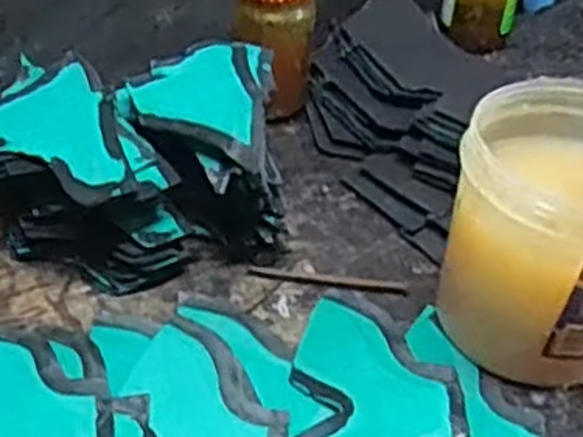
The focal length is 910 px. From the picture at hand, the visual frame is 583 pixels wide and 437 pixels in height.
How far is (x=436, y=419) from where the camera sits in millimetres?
479

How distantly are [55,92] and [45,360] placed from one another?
7.00 inches

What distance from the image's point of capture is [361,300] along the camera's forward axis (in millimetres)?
554

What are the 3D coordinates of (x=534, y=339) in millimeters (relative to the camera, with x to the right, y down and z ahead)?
(128, 66, 494)

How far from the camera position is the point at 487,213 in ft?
1.548

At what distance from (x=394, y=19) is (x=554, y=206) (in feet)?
1.171

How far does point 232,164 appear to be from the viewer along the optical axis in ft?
1.706

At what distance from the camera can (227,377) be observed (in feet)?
1.614

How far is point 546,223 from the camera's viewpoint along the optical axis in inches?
17.69

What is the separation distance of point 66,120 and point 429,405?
27.2cm

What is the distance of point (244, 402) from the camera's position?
0.477 metres

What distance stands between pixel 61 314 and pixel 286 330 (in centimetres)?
13.5

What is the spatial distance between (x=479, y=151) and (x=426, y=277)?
0.440ft

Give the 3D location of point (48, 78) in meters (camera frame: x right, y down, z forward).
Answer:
(-0.159, -0.091, 0.590)

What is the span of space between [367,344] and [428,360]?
0.035m

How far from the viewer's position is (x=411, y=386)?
49.6 cm

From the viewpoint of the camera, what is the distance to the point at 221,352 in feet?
1.665

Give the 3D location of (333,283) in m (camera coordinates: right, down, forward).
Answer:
(0.026, 0.041, 0.570)
